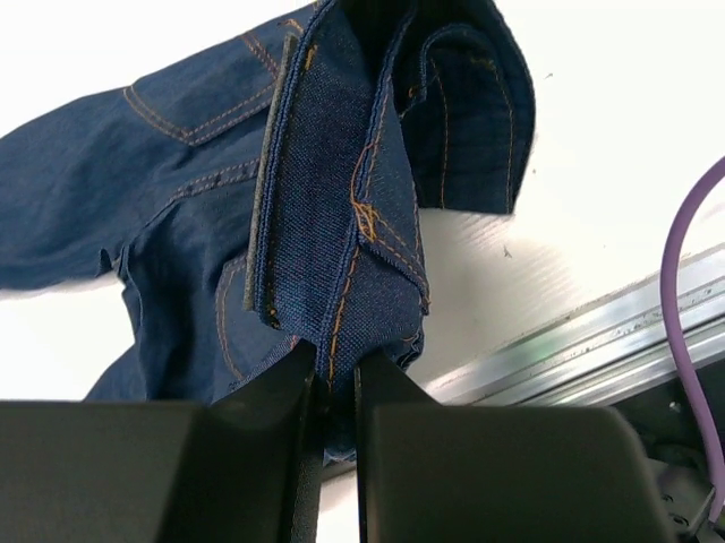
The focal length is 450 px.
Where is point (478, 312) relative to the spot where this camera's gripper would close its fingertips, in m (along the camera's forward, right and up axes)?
(0.126, 0.078, -0.005)

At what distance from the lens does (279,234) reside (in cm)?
11.6

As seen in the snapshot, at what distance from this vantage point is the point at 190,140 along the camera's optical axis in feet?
0.968

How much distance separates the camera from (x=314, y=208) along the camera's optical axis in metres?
0.119

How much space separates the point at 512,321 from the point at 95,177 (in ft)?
0.981

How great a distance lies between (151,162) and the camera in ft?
0.999

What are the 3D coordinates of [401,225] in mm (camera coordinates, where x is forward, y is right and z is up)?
(133, 12, 16)

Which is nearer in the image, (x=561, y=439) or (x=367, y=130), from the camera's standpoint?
(x=561, y=439)

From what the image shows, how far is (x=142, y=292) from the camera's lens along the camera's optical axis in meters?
0.302

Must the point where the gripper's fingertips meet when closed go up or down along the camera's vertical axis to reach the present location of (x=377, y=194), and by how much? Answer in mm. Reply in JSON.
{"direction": "up", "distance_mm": 41}

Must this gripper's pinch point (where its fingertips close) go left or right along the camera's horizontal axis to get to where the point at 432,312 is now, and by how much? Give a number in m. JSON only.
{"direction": "right", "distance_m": 0.050}

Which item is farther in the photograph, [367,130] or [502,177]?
[502,177]

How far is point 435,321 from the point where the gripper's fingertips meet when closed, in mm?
144

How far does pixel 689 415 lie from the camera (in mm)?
246

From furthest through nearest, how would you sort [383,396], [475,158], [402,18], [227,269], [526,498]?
[227,269] → [475,158] → [402,18] → [383,396] → [526,498]

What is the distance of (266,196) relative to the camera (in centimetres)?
11.6

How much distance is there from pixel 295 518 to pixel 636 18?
0.293 m

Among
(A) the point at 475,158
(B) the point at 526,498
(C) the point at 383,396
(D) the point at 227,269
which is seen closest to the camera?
(B) the point at 526,498

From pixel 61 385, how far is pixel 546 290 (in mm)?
392

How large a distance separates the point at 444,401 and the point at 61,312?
31.9cm

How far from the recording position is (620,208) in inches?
9.80

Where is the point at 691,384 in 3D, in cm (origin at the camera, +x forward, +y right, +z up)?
(24.2, 18.1, -5.8)

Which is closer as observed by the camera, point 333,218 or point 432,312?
point 333,218

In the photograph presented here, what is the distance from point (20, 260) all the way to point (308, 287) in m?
0.328

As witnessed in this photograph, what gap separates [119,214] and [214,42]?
139 mm

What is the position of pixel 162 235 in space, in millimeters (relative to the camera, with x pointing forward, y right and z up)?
(302, -137, 29)

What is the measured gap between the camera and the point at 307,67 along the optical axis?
0.120m
